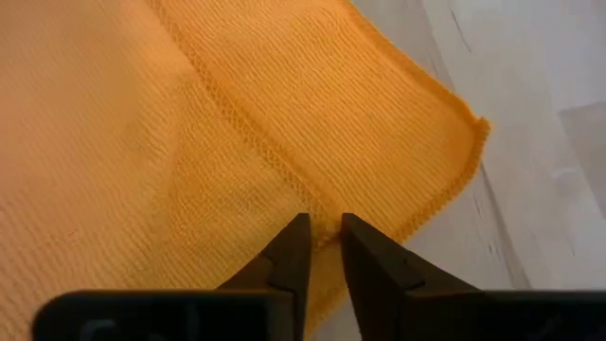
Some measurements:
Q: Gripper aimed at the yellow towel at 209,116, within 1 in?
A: No.
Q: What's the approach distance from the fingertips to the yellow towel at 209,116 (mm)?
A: Approx. 27 mm.
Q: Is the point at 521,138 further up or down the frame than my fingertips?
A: Up.
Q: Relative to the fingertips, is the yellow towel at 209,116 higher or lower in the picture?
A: Higher.
